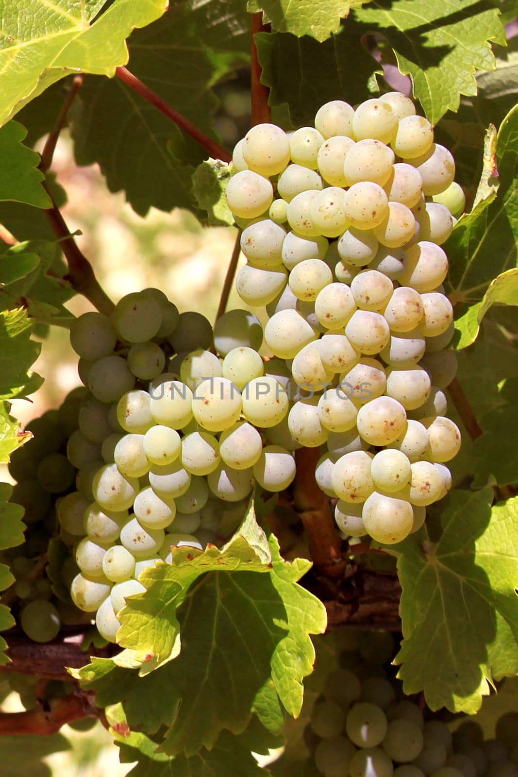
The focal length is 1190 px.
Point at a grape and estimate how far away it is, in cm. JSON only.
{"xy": [266, 149], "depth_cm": 41.2}
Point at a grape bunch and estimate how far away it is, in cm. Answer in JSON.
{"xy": [357, 301], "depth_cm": 40.6}
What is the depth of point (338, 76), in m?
0.463
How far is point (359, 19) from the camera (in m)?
0.467
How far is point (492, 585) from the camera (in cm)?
45.8
